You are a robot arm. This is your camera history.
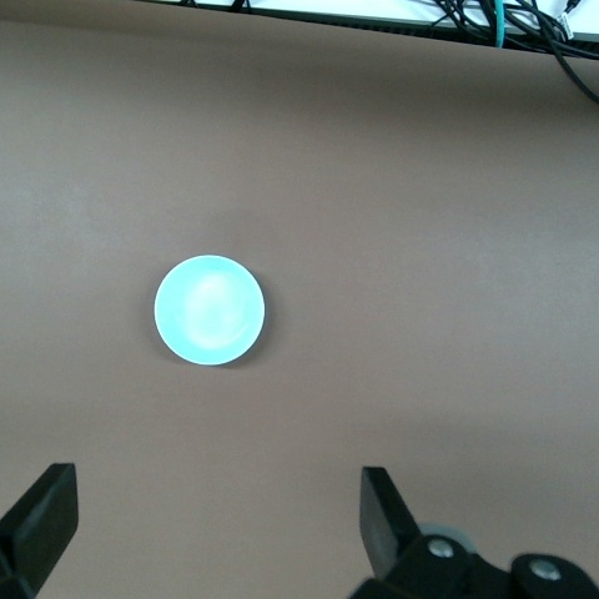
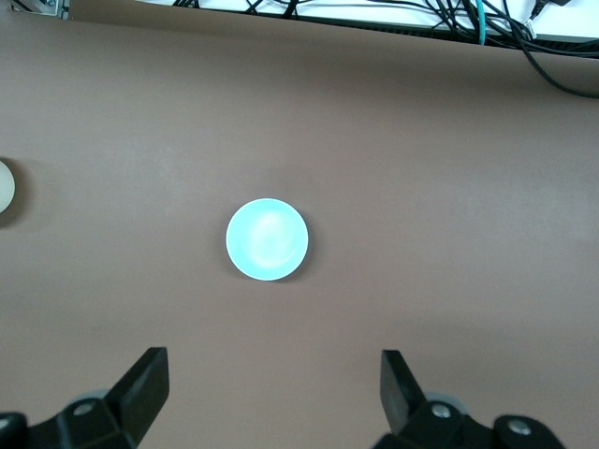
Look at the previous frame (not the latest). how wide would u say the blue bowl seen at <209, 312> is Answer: Close to 0.124 m.
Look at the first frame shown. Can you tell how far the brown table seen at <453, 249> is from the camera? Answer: The depth is 0.565 m.
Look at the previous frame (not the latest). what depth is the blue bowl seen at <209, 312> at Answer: 0.565 m or so.
